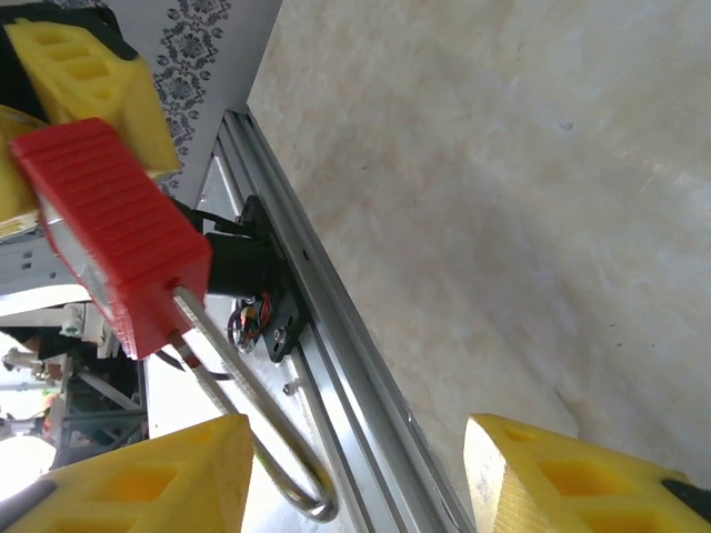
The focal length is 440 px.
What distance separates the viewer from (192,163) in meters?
0.681

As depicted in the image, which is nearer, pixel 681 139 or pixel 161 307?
pixel 161 307

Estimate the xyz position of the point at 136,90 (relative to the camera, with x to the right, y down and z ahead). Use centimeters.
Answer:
(-5.9, -4.8, 11.6)

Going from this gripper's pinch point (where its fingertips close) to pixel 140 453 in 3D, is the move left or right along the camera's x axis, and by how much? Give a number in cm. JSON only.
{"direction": "left", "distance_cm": 3.7}

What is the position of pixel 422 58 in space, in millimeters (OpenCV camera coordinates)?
(45, -143, 292)

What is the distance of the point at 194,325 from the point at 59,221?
3.6 centimetres

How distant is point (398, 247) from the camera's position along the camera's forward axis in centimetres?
29.2

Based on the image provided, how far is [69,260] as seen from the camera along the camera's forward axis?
107mm

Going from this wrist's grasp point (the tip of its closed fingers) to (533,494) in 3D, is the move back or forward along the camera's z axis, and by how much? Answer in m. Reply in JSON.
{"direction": "back", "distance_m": 0.032}

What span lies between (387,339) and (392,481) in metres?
0.088

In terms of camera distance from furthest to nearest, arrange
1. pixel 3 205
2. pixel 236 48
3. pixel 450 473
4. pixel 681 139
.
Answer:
pixel 236 48
pixel 450 473
pixel 681 139
pixel 3 205

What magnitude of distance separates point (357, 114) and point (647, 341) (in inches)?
10.37

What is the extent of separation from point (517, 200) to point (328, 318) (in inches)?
7.55

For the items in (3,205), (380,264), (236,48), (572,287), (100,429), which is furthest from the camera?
(100,429)

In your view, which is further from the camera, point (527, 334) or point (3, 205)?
point (527, 334)

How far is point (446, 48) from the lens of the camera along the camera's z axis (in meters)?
0.275

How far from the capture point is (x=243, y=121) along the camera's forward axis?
0.635 meters

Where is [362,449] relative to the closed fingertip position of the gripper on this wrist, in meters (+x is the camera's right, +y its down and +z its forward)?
(0.004, 0.086, 0.204)

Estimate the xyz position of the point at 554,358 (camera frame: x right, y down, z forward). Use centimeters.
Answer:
(8.9, 3.9, 19.5)

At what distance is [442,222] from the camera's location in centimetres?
26.1

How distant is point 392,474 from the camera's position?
0.272m

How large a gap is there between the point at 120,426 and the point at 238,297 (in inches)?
131.61

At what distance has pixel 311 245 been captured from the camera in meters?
0.405

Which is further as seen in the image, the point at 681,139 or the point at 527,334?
the point at 527,334

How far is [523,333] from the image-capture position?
0.686ft

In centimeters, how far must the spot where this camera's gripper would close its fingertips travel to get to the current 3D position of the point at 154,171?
8.8

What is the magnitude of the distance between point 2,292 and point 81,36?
1.011 feet
